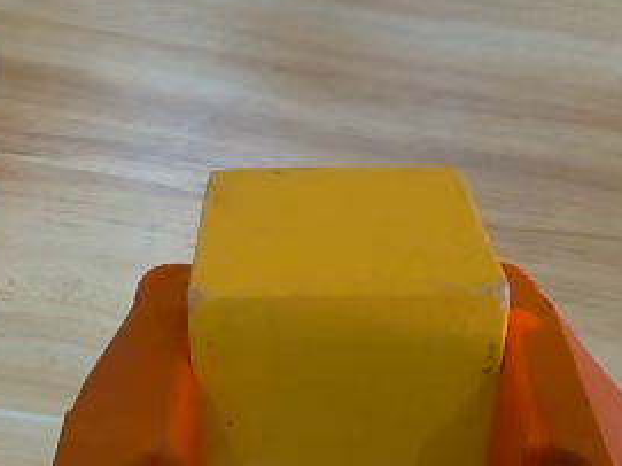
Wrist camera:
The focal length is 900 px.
[request] So how far is the yellow cube located at <347, 315> from the surface at <143, 347> in mm?
[reply] 28 millimeters.
[request] Could you estimate how far the surface at <161, 299> is from the camera in mm?
[reply] 133 millimeters.
[request] Tell me how far it is between the surface at <294, 350> and the surface at <63, 269>. Measure in mm.
[reply] 204 millimeters.
[request] Give me the range from the camera to the surface at <294, 350>. Measure in mm.
[reply] 118 millimeters.
[request] What's the distance from my viewpoint to the yellow cube located at <347, 315> in mm?
[reply] 116 millimeters.
[request] I'd like the distance from the camera to the surface at <143, 347>. Measure in mm.
[reply] 121 millimeters.
[request] Please tell me the depth of the surface at <331, 313> as seen from the camera. Measure in mm.
[reply] 116 millimeters.
